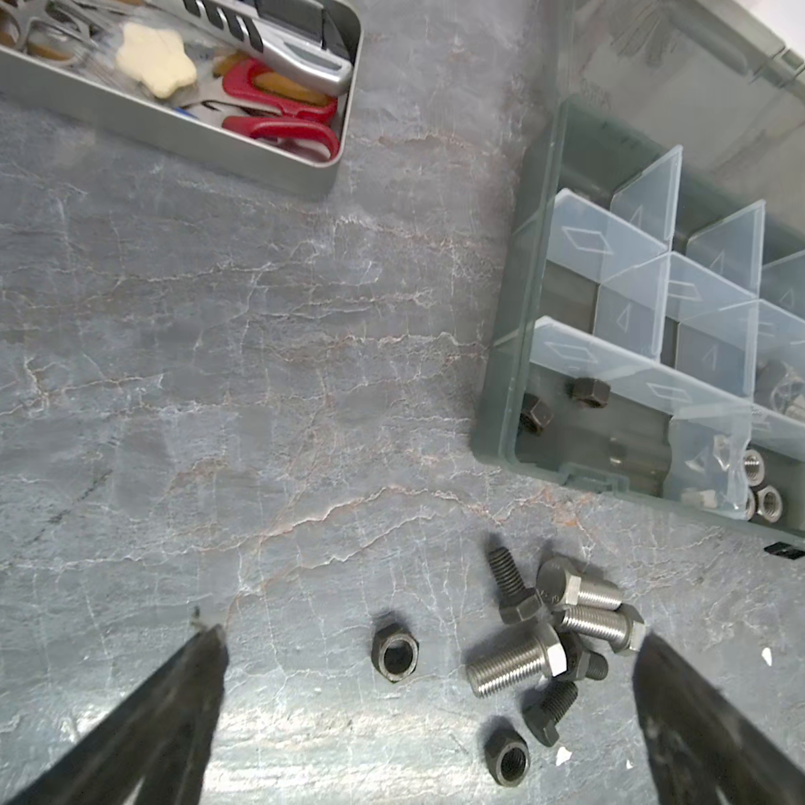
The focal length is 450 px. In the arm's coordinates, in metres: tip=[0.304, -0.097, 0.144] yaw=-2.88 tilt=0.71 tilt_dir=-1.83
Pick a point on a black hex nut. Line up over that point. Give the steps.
Black hex nut: at (591, 392)
Going straight down, the gripper lands at: (318, 548)
Error right in the picture ≈ 0.148 m
Error up in the picture ≈ 0.074 m
Picture right, in the arm's axes = (cos(yaw), sin(yaw)) = (cos(-2.88), sin(-2.88)) = (-0.966, -0.259)
Picture up, in the arm's axes = (-sin(yaw), cos(yaw)) = (0.259, -0.966)
Move = error right · picture right + error up · picture up = 0.148 · (-0.966, -0.259) + 0.074 · (0.259, -0.966) = (-0.124, -0.110) m
New position = tip + move = (0.304, -0.097) + (-0.124, -0.110) = (0.180, -0.207) m
Distance to move = √((-0.124)² + (-0.110)²) = 0.166 m
Already lined up (within 0.02 m)? 0.166 ≥ 0.02, so no
